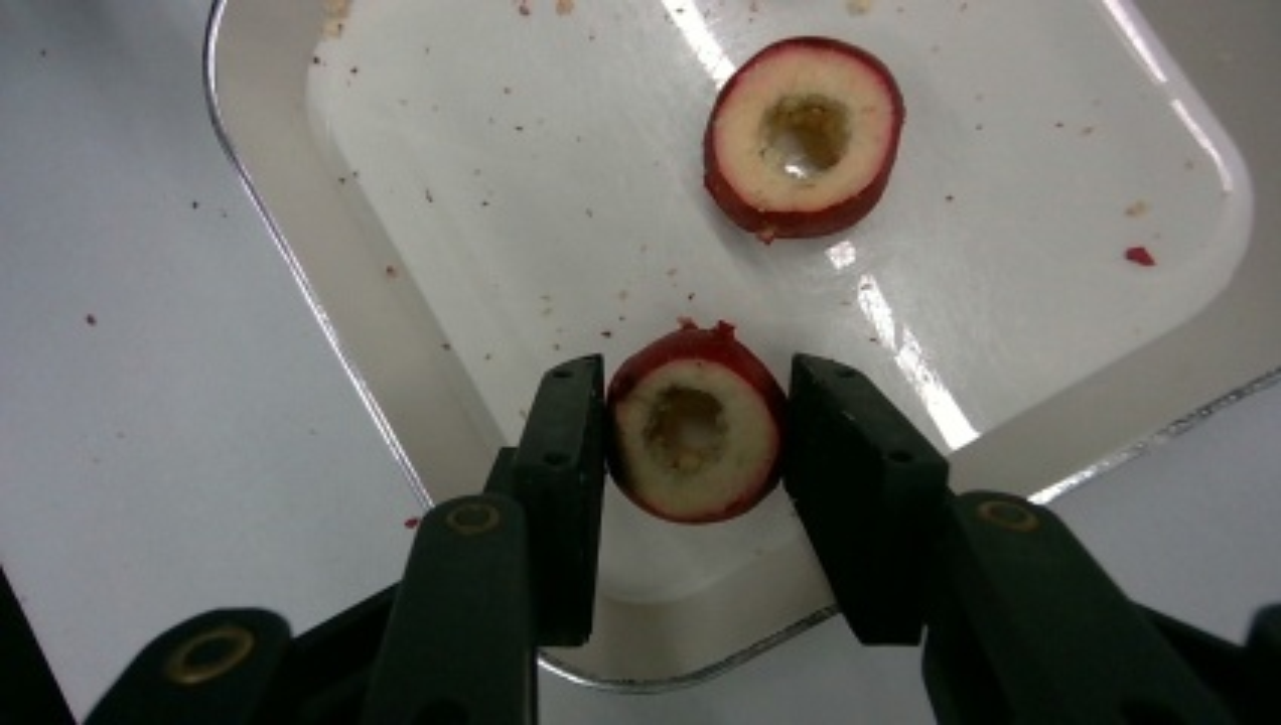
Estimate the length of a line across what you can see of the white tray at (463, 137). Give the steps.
Actual size ~ 16.1 cm
Edges: (286, 249), (1250, 244)
Apparent size = sqrt((1250 - 286)**2 + (249 - 244)**2) = 964 px
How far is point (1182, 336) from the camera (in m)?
0.103
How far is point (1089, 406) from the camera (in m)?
0.103
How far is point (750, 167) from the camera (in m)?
0.098
